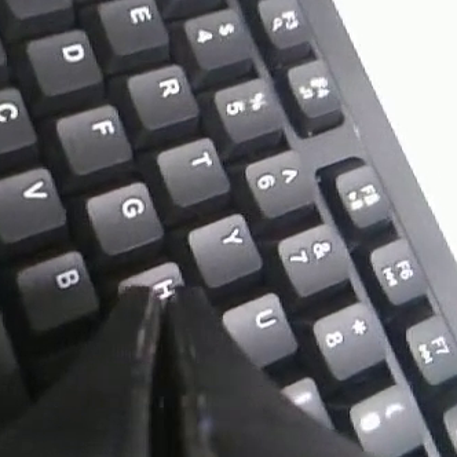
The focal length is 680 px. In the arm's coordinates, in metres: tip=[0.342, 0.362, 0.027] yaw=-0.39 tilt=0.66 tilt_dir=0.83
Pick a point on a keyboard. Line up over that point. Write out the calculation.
Keyboard: at (17, 102)
Spot straight below the gripper: (130, 368)
Gap right in the image ~ -0.026 m
Gap up in the image ~ 0.056 m
Image right, in the arm's axes = (cos(yaw), sin(yaw)) = (cos(-0.39), sin(-0.39)) = (0.925, -0.380)
Image up, in the arm's axes = (-sin(yaw), cos(yaw)) = (0.380, 0.925)
Move = gap right * image right + gap up * image up = -0.026 * (0.925, -0.380) + 0.056 * (0.380, 0.925) = (-0.003, 0.062) m
Goal = tip + move = (0.342, 0.362) + (-0.003, 0.062) = (0.339, 0.424) m
Length of the move = sqrt((-0.003)**2 + 0.062**2) = 0.062 m
Lined up before moving (within 0.02 m)? 0.062 >= 0.02, so no
